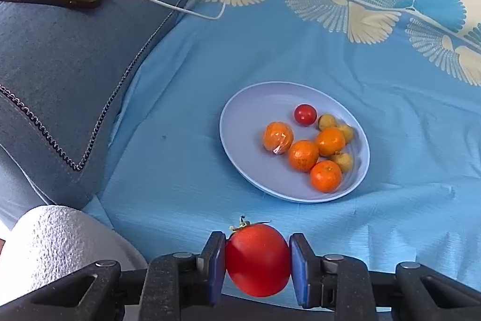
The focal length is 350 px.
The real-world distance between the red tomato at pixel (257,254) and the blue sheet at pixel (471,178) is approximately 46.5 cm.
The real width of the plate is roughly 19.5 cm.
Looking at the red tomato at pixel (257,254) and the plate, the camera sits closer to the red tomato.
